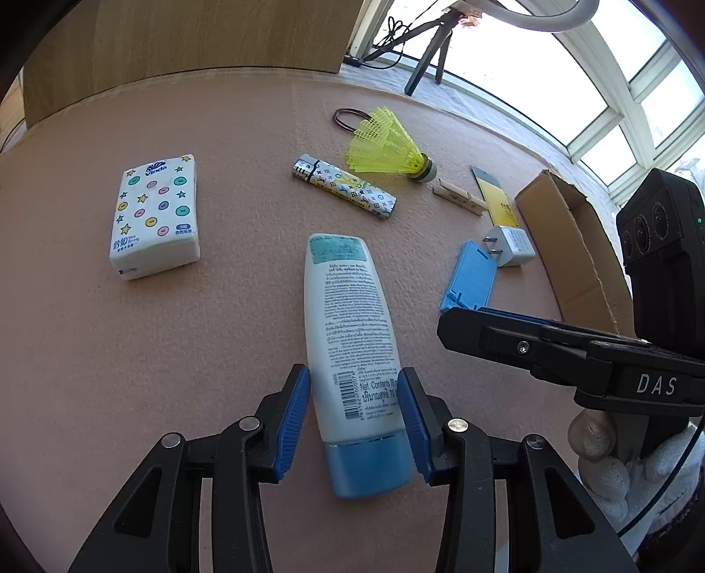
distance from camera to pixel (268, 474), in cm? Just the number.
6.3
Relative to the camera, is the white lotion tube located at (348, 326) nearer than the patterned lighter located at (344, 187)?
Yep
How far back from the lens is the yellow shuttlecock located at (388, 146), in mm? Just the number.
174
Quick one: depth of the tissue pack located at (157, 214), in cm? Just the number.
11.3
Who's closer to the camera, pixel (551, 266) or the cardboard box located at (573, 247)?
cardboard box located at (573, 247)
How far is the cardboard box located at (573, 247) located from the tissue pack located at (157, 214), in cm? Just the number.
36.0
